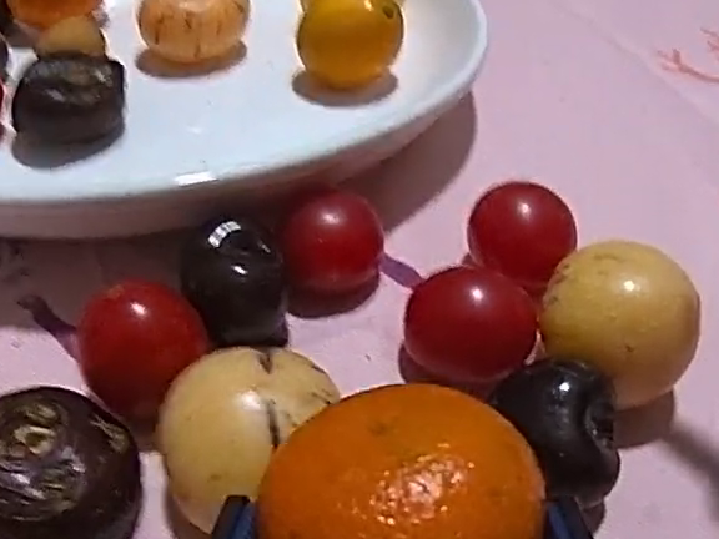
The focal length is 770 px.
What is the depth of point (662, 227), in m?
0.242
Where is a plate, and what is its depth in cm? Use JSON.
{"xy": [239, 134], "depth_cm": 24.5}
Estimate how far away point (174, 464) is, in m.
0.138
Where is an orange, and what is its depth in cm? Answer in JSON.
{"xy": [398, 505], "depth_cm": 10.4}
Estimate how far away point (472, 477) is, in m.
0.108
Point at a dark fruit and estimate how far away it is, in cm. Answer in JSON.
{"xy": [38, 466], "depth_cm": 13.4}
